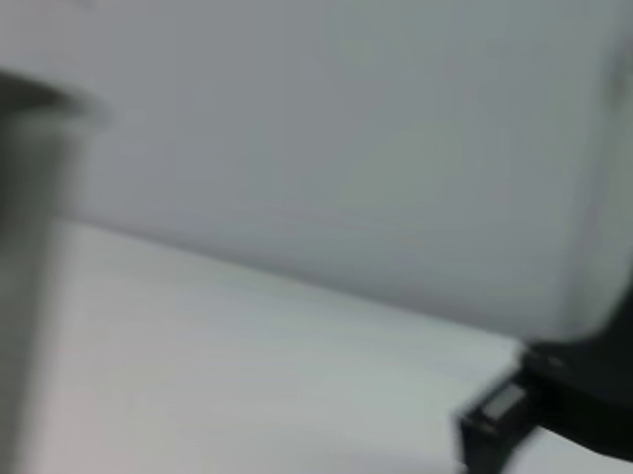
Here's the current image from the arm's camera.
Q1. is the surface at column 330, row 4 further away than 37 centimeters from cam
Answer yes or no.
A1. yes

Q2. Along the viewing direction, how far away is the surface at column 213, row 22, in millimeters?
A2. 878 millimeters

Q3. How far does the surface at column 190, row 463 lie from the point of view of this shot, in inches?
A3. 23 inches

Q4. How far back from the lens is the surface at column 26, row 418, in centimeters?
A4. 37 centimeters

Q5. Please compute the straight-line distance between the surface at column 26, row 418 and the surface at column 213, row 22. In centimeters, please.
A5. 55 centimeters

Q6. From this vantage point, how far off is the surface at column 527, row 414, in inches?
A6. 18 inches

